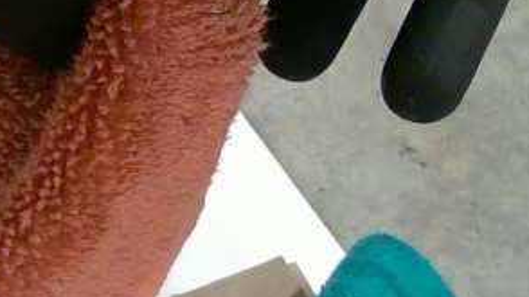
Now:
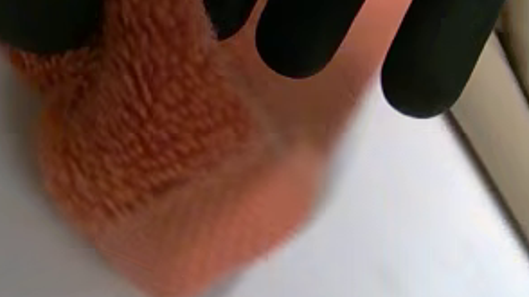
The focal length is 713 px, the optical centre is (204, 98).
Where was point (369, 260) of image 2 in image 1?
out of view
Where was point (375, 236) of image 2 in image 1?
out of view
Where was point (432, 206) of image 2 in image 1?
out of view
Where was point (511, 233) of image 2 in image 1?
out of view
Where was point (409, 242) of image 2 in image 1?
out of view
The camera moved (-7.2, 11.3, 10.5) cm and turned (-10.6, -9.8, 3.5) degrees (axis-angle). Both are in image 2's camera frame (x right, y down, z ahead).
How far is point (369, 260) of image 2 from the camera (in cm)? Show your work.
Match in image 1: out of view, so can't triangulate
Estimated depth ≈ 15.3 cm
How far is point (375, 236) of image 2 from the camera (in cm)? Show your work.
Match in image 1: out of view, so can't triangulate
Estimated depth ≈ 15.8 cm
